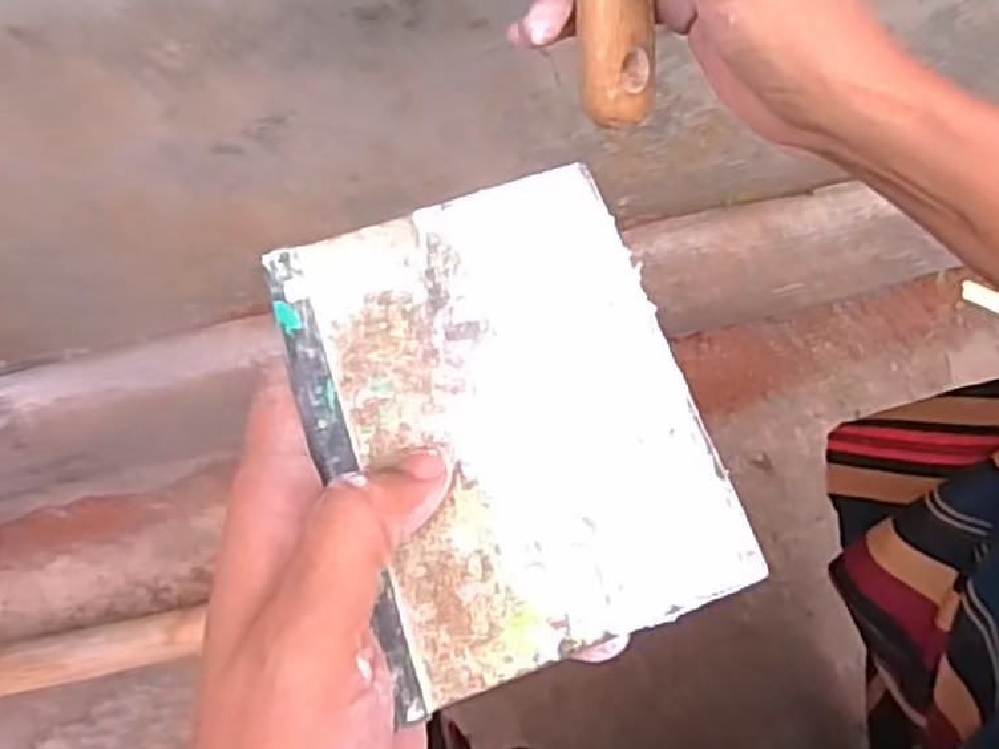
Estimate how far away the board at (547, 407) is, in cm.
23.4
